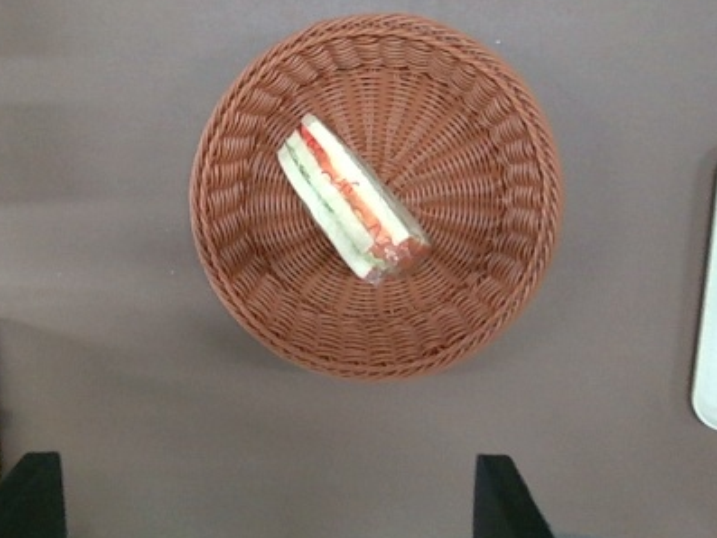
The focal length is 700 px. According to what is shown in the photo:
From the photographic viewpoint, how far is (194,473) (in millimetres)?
670

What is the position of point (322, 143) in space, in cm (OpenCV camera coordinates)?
(-2.8, -9.7, 53.5)

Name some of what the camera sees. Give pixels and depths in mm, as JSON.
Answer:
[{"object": "basket", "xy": [376, 322], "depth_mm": 617}]

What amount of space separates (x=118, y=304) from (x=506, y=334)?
0.35m

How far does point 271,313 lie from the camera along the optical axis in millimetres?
592

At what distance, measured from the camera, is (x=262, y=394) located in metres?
0.65

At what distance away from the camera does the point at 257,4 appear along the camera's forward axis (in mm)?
567

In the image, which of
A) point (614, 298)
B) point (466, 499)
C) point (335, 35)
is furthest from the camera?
point (466, 499)

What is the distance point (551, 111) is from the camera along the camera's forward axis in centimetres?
59.1

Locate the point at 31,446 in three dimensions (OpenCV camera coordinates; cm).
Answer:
(-31.4, 17.0, 66.2)

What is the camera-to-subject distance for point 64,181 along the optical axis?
0.60m

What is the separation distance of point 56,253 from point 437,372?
36.1 cm

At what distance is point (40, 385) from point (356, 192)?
1.206ft

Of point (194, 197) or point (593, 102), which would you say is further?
point (593, 102)

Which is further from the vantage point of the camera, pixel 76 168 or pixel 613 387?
pixel 613 387

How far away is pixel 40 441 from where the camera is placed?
661 millimetres

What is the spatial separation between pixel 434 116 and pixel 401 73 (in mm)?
44

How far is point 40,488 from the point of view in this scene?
136 millimetres
